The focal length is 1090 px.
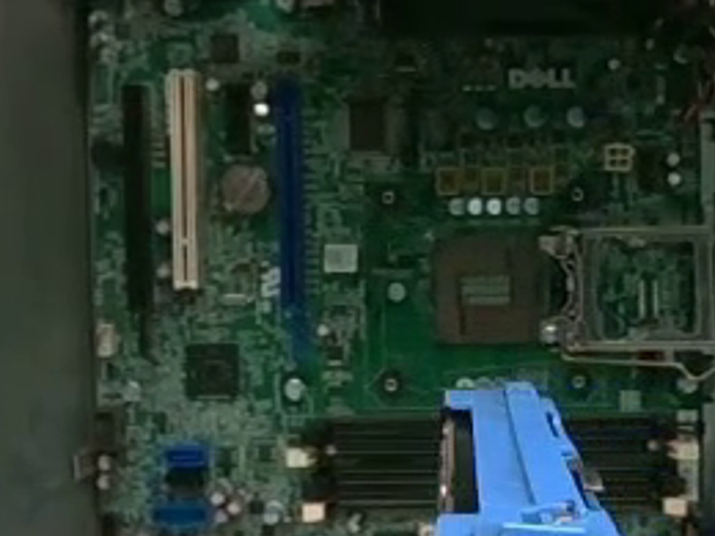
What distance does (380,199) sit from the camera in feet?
1.426

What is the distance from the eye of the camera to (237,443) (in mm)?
446

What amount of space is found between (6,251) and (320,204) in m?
0.124

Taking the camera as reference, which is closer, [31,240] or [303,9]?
[31,240]

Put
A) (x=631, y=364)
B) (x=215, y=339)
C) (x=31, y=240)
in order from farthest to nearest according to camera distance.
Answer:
(x=215, y=339)
(x=631, y=364)
(x=31, y=240)

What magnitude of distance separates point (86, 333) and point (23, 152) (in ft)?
0.298

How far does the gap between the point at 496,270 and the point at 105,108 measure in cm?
16.9

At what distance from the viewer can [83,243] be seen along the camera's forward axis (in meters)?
0.442

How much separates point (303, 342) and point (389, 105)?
100 mm

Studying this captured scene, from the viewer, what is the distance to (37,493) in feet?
1.303

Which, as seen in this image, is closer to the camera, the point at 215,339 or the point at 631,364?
the point at 631,364

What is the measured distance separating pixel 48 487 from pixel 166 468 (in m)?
0.052

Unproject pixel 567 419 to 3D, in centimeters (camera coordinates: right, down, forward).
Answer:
(8.4, 6.0, 42.8)

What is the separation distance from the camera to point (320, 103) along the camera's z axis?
0.435 meters

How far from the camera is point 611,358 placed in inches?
16.82

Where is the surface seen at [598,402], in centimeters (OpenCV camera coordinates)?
(9.7, 5.4, 43.2)

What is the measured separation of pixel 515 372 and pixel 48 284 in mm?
181

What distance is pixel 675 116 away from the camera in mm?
421

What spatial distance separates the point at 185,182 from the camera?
429mm

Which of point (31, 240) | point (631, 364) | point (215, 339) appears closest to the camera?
point (31, 240)

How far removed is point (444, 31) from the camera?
0.393 metres

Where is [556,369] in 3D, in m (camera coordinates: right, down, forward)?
(0.080, 0.041, 0.432)

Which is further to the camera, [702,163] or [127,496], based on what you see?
[127,496]
